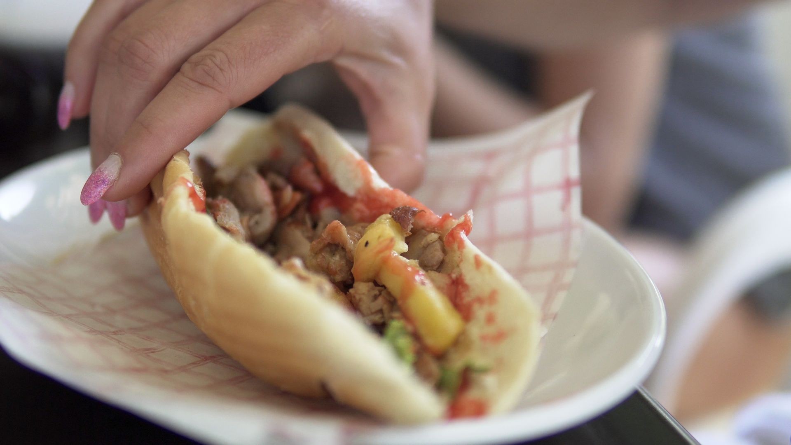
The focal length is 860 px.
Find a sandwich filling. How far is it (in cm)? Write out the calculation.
Position in the image: (360, 266)
Edges: (196, 159), (495, 380)
Size in pixels = √((495 - 196)² + (380 - 159)²) = 372 px
True size ≈ 10.5 cm
Distance = focal length × true size / size in pixels = 860 × 10.5 / 372 = 24.3 cm
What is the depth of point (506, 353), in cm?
21.5
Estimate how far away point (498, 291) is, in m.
0.23
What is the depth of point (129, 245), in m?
0.31
